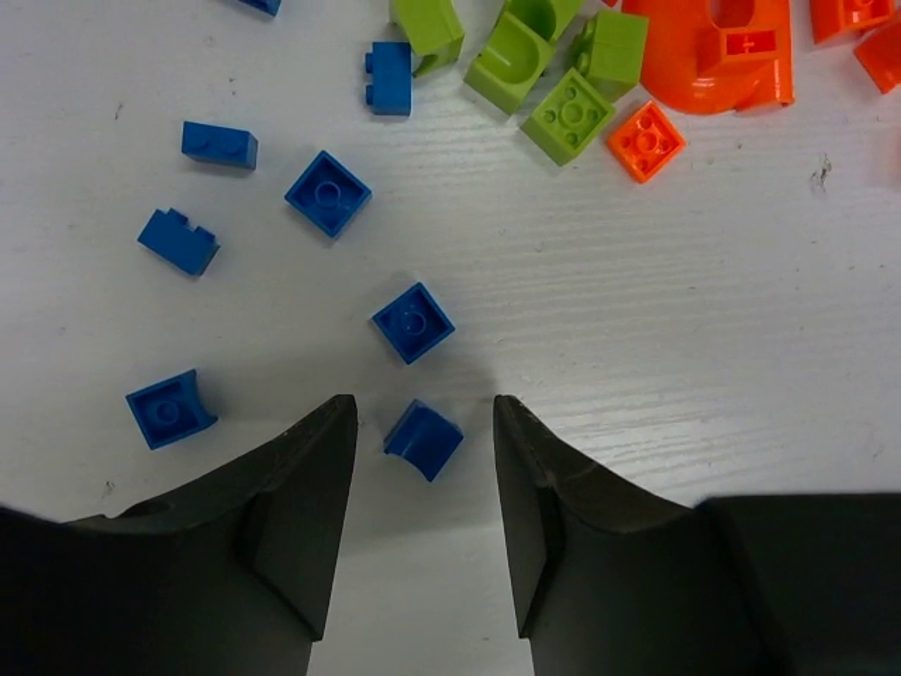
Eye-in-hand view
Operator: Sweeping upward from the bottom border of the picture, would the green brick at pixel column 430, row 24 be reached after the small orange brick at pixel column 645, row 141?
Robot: Yes.
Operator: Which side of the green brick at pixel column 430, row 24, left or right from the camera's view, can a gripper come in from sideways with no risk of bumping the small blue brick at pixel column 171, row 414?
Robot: Right.
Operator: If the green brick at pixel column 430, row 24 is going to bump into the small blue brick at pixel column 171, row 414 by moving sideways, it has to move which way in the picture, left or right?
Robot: Left.
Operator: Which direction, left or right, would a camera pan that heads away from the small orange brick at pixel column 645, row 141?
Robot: Left.
